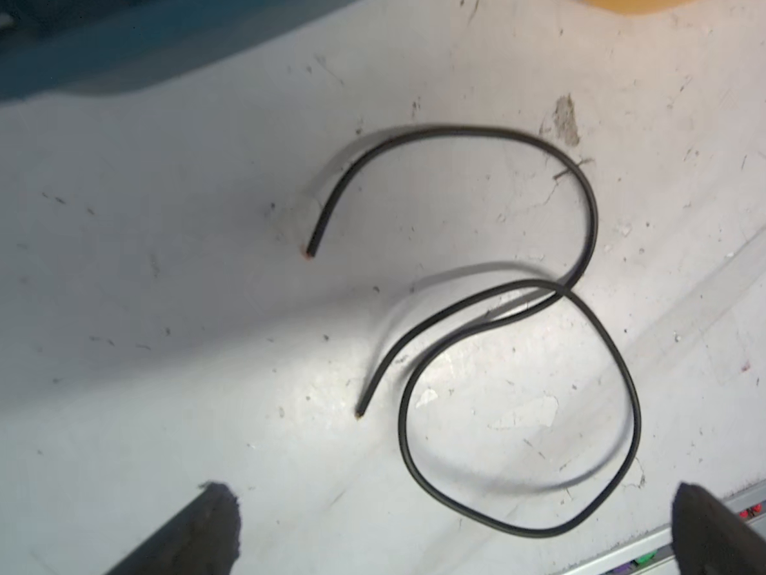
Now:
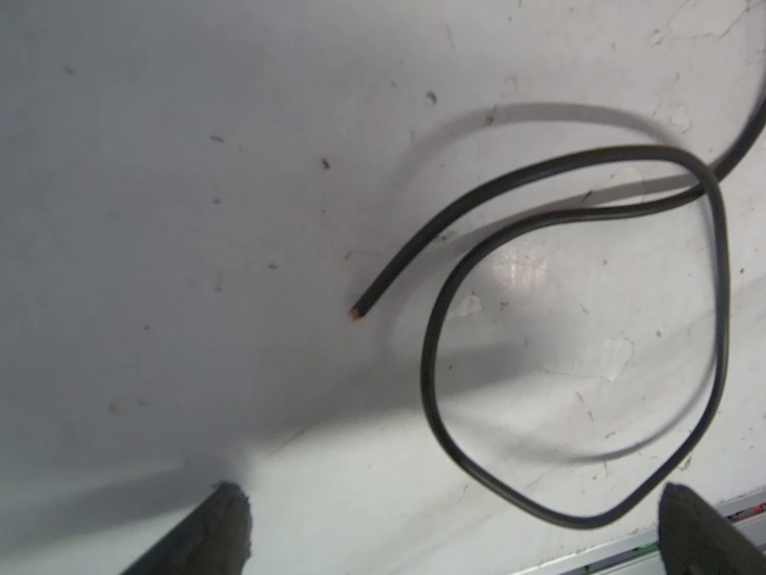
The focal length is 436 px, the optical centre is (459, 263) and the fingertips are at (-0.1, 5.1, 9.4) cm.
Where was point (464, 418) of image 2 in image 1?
[443, 471]
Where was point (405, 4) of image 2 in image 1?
[351, 251]
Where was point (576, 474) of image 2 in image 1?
[545, 501]
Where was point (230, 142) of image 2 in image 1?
[277, 340]
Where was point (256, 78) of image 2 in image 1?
[284, 307]
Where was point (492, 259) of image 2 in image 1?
[435, 365]
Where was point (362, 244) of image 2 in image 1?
[355, 374]
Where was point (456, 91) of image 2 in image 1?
[389, 282]
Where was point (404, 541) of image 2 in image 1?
[426, 567]
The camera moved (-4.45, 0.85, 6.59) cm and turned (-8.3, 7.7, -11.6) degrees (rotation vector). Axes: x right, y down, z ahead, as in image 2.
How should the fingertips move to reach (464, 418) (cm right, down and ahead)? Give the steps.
Same point in image 1: (443, 471)
Lens distortion: small
Corrected for the turn = (443, 471) rotated by (8.3, -7.7, 11.6) degrees = (352, 389)
Parallax in x = 352 − 464 = -112 px
Pixels from centre = 352 − 459 = -107 px
Depth = (focal length × move right − pixels from centre × move ahead) / parallax = (436 × (-4.45) − (-107) × 6.59) / (-112) = (-1940.2 − (-705.13)) / (-112) = -1235.07 / (-112) = 11.0 cm
Right of the camera ≈ 0.1 cm
Down from the camera ≈ 3.7 cm
From the fingertips = (right, down, depth) − fingertips = (0.1, 3.7, 11.0) − (-0.1, 5.1, 9.4) = (0.2, -1.4, 1.6) cm
Between the fingers? no
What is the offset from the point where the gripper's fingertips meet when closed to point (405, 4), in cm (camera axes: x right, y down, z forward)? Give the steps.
Same point in image 1: (351, 251)
Lens distortion: small, but non-square pixels can throw off triangulation
Depth by eye ≈ 7.9 cm
Right of the camera ≈ -1.0 cm
Down from the camera ≈ -4.4 cm
From the fingertips = (right, down, depth) − fingertips = (-1.0, -4.4, 7.9) − (-0.1, 5.1, 9.4) = (-0.9, -9.5, -1.5) cm
Between the fingers? no
